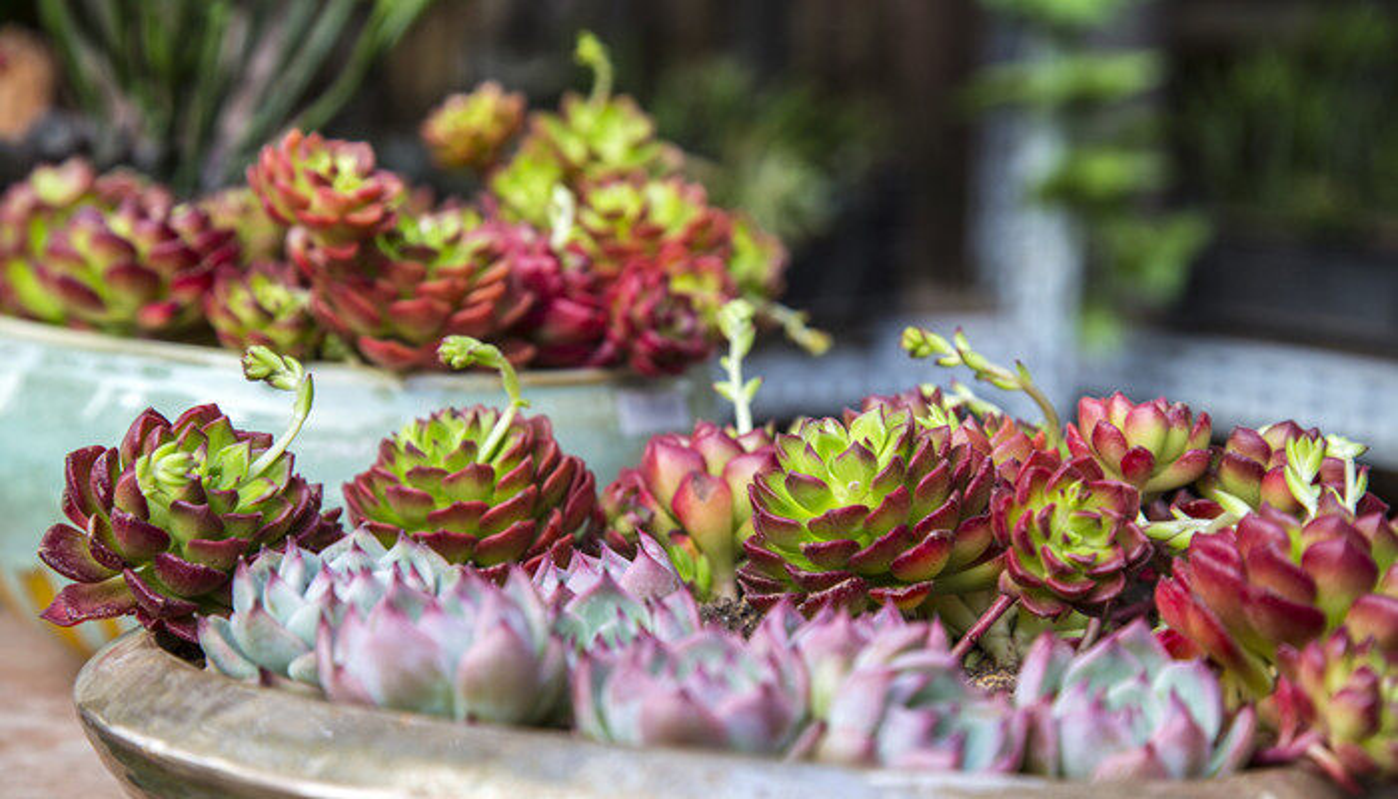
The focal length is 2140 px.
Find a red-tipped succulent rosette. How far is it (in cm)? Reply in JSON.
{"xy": [176, 516], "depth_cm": 55.3}
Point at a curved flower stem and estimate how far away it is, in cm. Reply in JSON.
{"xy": [983, 372], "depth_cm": 59.9}
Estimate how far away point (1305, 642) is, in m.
0.495
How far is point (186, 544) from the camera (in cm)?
55.4
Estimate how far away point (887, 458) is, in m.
0.550
